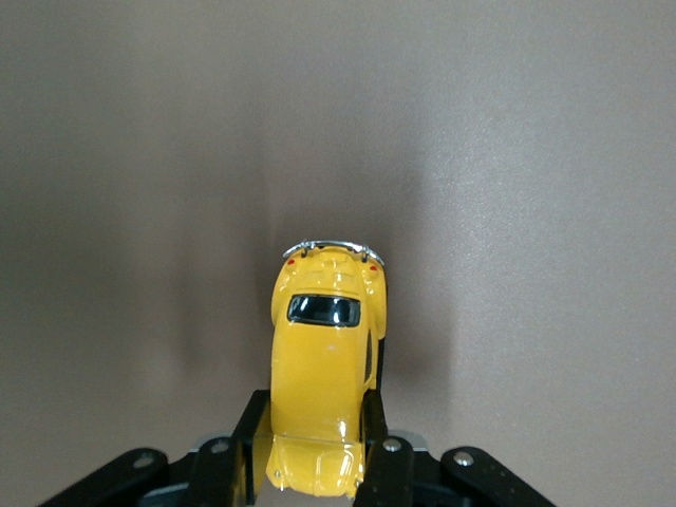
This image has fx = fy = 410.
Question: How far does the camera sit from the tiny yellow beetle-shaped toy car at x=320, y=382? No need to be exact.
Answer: about 14 cm

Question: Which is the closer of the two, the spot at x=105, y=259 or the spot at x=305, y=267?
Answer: the spot at x=305, y=267

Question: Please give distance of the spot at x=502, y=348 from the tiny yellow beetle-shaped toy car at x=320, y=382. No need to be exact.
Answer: about 8 cm

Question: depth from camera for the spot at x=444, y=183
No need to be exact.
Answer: about 16 cm

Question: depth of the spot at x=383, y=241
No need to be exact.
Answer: about 17 cm

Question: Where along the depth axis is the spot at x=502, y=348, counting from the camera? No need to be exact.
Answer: about 17 cm

